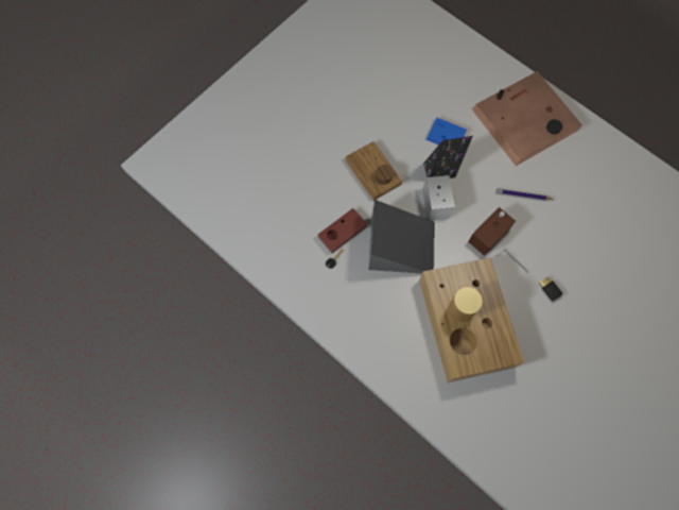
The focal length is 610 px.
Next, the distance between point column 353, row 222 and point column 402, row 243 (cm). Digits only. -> 10.9
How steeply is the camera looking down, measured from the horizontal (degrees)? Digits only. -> 70
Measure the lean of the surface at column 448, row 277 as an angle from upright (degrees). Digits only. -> 89
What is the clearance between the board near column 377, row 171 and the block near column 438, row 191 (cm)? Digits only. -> 4.2
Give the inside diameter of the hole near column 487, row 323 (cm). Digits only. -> 2.0
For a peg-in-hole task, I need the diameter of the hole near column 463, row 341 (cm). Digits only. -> 4.9
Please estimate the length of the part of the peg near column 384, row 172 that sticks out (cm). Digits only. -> 2.0
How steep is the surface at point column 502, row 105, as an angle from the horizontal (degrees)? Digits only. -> 0
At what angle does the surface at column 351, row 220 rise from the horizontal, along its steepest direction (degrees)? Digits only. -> 0
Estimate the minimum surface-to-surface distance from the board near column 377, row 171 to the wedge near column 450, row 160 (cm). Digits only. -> 5.5
